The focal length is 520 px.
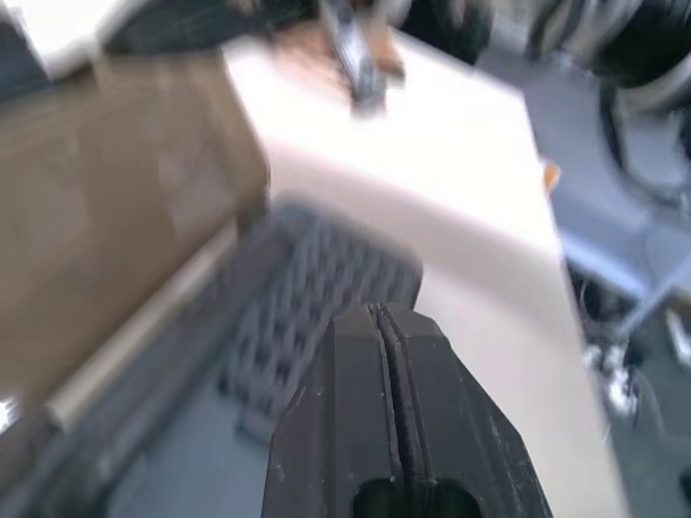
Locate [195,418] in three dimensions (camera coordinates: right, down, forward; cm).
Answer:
(-5.1, 5.4, 17.3)

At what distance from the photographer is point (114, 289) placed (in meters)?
0.181

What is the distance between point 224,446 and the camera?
0.171m

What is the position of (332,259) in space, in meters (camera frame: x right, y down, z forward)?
(-0.006, 0.000, 0.257)

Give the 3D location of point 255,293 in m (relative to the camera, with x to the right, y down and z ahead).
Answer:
(-0.039, 0.015, 0.223)

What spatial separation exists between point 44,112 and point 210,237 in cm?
8.4

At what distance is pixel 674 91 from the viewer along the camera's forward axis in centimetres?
27.3

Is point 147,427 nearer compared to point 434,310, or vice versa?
point 147,427

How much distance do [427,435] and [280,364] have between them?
5.84 inches

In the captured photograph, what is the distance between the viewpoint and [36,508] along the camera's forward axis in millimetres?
132

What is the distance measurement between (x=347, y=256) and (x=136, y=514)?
0.504ft

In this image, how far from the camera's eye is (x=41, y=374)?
6.06 inches

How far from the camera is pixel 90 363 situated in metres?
0.170

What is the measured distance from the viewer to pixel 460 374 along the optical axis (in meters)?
0.071

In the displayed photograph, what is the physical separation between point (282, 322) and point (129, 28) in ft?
0.410

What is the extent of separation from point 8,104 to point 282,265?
0.402ft

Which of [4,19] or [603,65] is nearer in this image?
[4,19]

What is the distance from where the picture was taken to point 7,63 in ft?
0.503

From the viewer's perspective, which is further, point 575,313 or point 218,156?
point 575,313

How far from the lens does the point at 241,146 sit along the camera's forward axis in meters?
0.247

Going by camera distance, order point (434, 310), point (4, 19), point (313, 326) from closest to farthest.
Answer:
point (4, 19)
point (313, 326)
point (434, 310)

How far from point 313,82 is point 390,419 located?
44.4 cm

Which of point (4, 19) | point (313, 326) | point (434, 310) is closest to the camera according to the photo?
point (4, 19)
